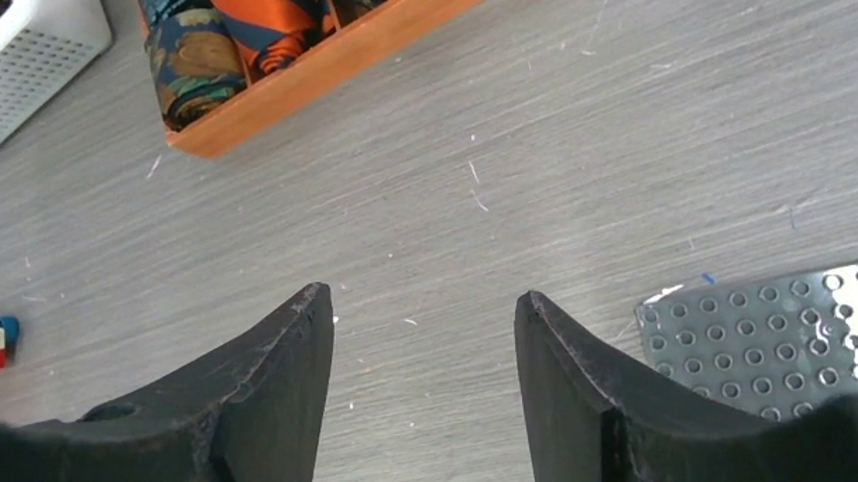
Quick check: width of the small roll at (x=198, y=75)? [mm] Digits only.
64
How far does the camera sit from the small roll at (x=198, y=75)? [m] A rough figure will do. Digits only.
0.45
